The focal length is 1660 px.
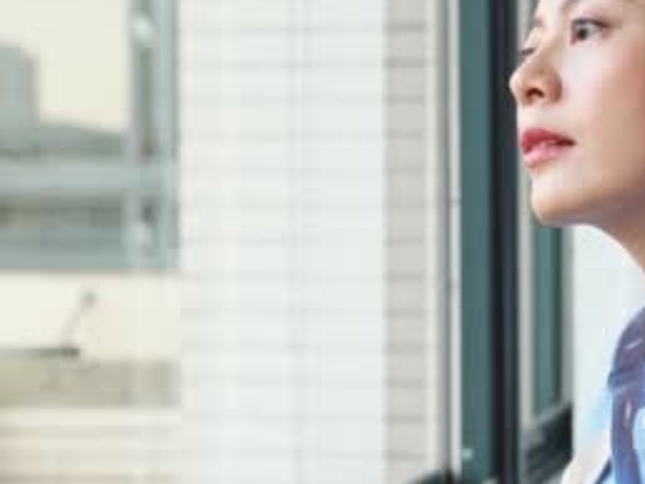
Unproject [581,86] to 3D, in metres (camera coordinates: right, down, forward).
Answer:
(0.17, -0.10, 1.11)

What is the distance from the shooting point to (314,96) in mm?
2541

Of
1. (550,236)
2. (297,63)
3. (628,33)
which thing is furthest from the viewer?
(550,236)

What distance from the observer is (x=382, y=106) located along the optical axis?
2.61 m

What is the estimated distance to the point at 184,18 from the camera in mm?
2720

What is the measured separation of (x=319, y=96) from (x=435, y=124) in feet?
0.70

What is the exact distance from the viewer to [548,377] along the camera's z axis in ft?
11.9

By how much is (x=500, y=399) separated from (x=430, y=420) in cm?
12

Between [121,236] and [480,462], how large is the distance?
69 centimetres

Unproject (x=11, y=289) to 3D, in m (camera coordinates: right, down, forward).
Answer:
(-0.45, 0.07, 2.44)

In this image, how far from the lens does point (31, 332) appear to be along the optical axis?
8.15 ft

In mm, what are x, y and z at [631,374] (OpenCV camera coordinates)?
(234, 101, 1248)

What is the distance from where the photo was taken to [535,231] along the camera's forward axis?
327 centimetres

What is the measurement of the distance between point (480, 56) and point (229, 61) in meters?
0.41

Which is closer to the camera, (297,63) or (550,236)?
(297,63)

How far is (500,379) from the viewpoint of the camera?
107 inches

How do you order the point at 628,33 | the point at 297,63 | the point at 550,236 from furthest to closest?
the point at 550,236 → the point at 297,63 → the point at 628,33

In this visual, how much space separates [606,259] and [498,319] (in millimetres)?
366

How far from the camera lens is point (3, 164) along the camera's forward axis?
8.17ft

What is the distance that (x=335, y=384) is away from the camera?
2600 millimetres

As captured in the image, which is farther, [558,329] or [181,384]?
[558,329]

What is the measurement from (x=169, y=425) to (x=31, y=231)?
0.59 metres

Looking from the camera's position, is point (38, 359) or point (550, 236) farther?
point (550, 236)
